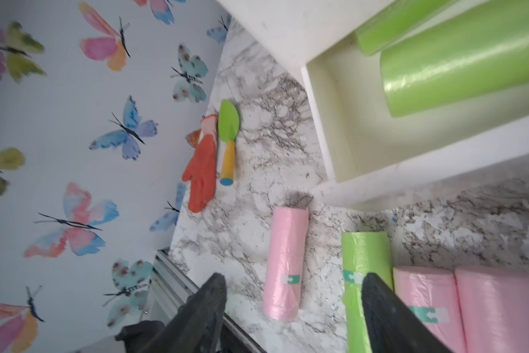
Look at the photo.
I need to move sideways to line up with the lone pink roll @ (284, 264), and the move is 6 millimeters to the left.
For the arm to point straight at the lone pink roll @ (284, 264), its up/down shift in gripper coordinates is 130 millimeters down.
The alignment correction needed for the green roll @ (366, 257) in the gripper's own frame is 78 millimeters to the right and 77 millimeters down.
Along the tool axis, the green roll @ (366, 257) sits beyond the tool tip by 85 millimeters.
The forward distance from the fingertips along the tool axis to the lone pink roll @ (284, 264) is 122 millimeters.
